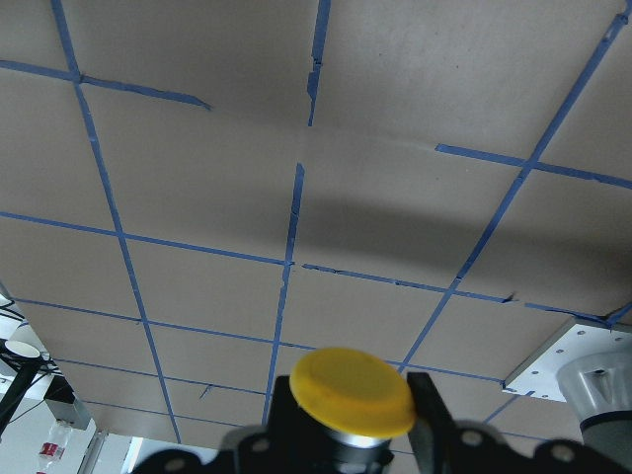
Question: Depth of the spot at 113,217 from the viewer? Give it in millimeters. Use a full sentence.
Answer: The depth of the spot at 113,217 is 627 millimeters.

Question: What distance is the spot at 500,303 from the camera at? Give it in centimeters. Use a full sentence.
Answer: Measured from the camera, the spot at 500,303 is 67.7 centimeters away.

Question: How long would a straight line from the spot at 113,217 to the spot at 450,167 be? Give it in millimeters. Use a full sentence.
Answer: The distance of the spot at 113,217 from the spot at 450,167 is about 446 millimeters.

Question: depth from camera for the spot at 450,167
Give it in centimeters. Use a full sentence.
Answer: Measured from the camera, the spot at 450,167 is 50.0 centimeters away.

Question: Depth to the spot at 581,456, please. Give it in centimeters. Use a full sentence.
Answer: The range from the camera to the spot at 581,456 is 10.2 centimeters.

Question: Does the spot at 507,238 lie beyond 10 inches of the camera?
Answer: yes

